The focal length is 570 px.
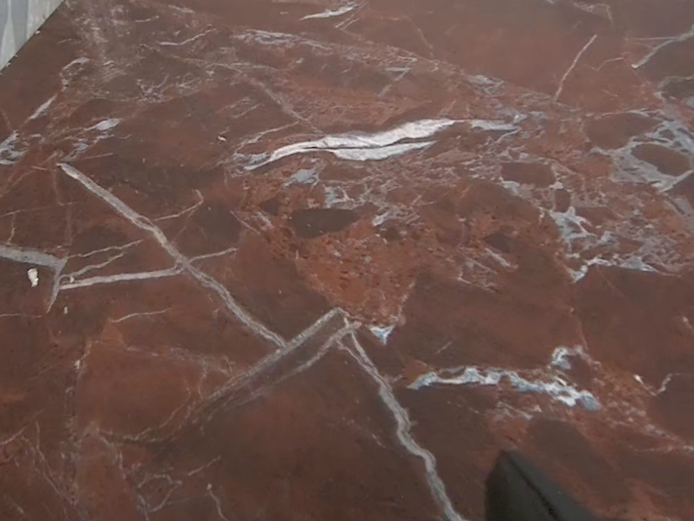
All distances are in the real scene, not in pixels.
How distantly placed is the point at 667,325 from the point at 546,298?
0.118 ft

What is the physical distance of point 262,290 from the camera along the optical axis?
0.221 meters

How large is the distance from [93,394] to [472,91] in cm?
21.9

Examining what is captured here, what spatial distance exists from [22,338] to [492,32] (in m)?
0.279

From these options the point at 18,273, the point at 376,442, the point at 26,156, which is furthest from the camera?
the point at 26,156

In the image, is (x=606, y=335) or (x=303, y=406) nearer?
(x=303, y=406)

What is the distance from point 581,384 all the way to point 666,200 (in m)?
0.092

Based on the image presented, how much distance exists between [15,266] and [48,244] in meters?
0.016

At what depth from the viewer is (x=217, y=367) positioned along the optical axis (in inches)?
7.95

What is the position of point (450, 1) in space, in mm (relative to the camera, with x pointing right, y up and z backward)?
(60, 145, -345)

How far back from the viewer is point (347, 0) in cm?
34.5

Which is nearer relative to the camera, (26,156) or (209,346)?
(209,346)

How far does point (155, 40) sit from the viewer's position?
31.5 cm

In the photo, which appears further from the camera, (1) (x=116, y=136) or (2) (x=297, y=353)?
(1) (x=116, y=136)

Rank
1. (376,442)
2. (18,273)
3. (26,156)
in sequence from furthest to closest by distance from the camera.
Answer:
(26,156) > (18,273) > (376,442)

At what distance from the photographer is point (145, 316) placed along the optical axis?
0.690 ft

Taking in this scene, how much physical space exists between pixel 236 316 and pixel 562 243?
0.127m

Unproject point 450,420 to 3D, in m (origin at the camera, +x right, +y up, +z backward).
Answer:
(0.029, -0.045, -0.201)

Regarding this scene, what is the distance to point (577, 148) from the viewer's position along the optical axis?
0.904ft

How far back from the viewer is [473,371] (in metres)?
0.210

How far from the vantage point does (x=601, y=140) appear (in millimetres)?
279

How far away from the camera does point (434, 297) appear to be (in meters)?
0.225

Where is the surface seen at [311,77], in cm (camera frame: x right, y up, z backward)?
(-1.9, 9.2, -29.9)
